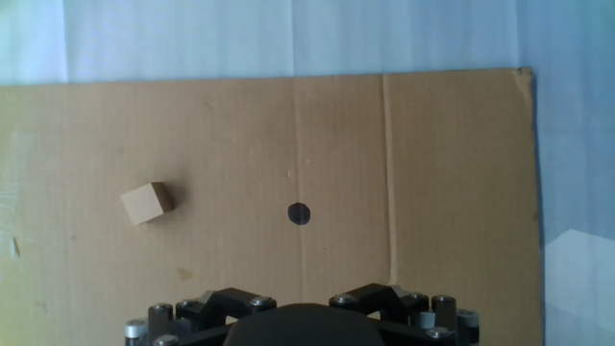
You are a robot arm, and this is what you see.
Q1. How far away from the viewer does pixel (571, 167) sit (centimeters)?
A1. 43.1

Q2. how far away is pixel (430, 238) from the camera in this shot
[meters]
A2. 0.423

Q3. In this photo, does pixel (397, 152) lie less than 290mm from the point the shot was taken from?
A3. no

